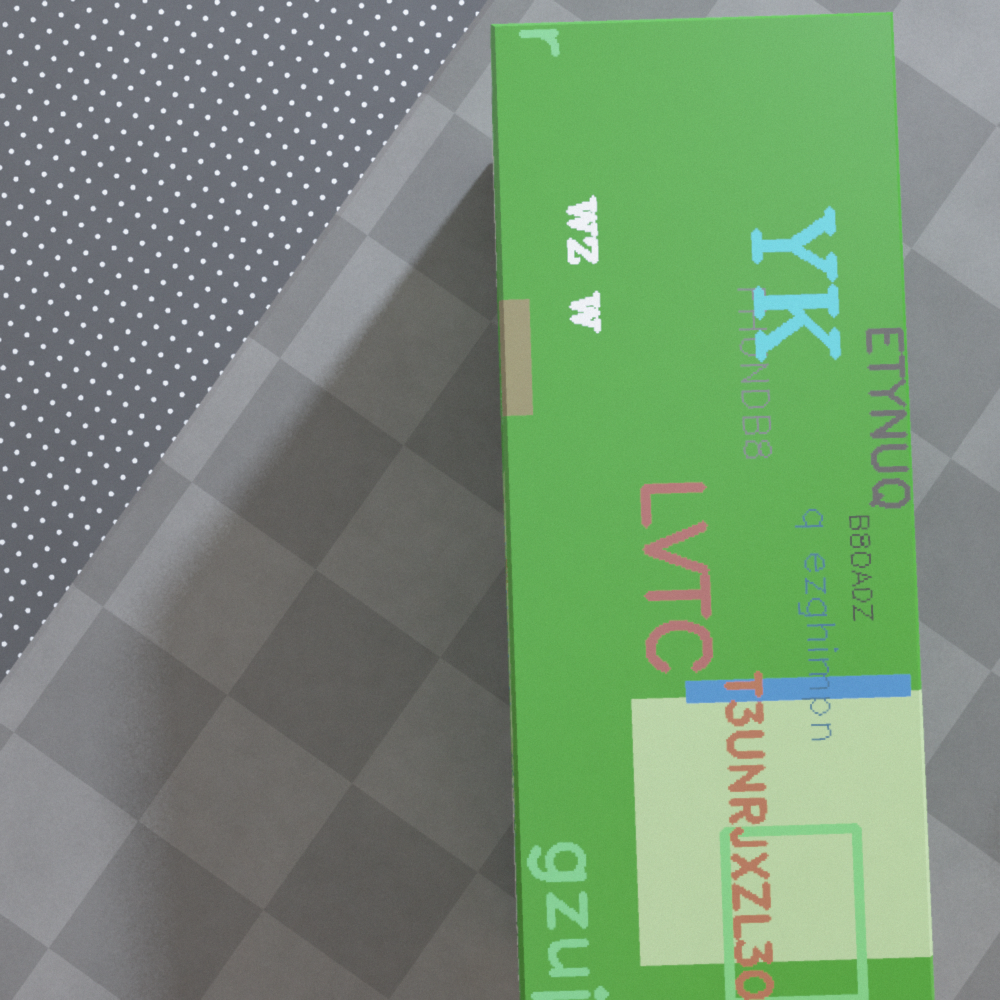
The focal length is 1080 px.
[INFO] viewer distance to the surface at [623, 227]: 190mm.
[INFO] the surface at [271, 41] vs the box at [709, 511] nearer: The box at [709, 511].
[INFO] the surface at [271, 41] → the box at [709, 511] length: 825mm.
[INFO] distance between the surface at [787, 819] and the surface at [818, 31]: 138mm.
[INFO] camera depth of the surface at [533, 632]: 187mm.
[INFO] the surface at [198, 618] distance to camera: 257mm.
